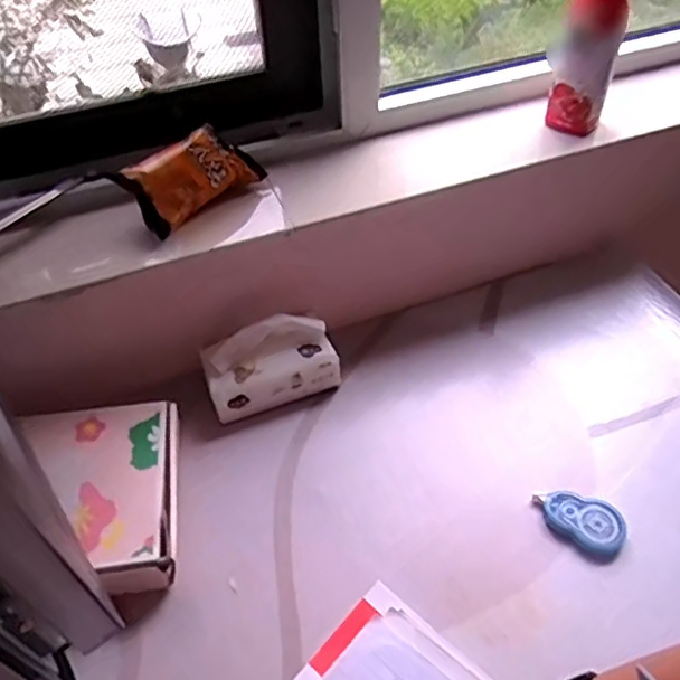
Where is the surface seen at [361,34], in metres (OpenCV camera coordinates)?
(0.025, -0.351, 0.746)

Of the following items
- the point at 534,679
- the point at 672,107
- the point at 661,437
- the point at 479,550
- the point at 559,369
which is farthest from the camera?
the point at 672,107

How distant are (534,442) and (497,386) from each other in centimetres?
8.9

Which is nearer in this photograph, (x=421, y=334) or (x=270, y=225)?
(x=270, y=225)

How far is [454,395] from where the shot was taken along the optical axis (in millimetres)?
801

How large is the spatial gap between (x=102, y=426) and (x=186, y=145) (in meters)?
0.32

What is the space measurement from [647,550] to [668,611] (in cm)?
6.1

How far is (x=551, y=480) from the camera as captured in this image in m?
0.72

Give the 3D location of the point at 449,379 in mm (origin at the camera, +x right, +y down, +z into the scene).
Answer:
(137, 50, 817)

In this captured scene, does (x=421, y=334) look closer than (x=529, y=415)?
No

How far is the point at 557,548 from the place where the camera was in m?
0.67

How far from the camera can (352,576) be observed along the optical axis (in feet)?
2.18

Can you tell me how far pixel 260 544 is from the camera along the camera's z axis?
69.7 centimetres

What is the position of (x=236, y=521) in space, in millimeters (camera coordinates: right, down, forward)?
(-113, 198, 709)

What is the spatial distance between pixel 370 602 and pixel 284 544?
11.7 cm

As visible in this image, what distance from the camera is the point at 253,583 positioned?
2.179 feet

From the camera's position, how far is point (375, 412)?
79.2 centimetres

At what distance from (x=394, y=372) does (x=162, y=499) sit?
32.9cm

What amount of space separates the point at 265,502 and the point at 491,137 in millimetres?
547

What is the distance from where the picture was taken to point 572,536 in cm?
67.4

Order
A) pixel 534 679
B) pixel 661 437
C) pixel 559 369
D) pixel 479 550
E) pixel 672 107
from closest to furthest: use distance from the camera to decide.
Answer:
pixel 534 679 → pixel 479 550 → pixel 661 437 → pixel 559 369 → pixel 672 107

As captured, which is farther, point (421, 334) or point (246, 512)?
point (421, 334)

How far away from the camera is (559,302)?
2.988ft
